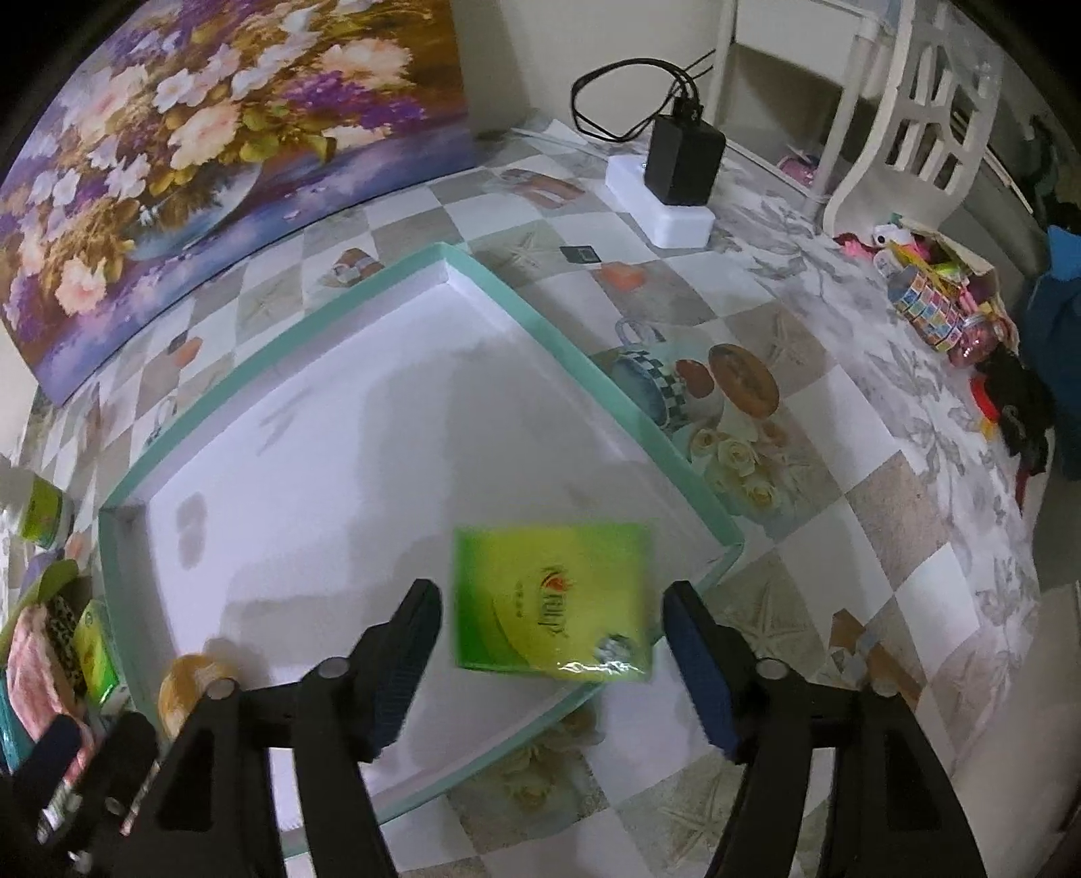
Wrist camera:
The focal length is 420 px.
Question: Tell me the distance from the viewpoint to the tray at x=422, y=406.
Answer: I'd estimate 20.1 centimetres.

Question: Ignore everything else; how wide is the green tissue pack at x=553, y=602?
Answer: 6.6 centimetres, roughly.

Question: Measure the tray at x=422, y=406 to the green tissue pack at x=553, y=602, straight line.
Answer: Somewhere around 12.1 centimetres.

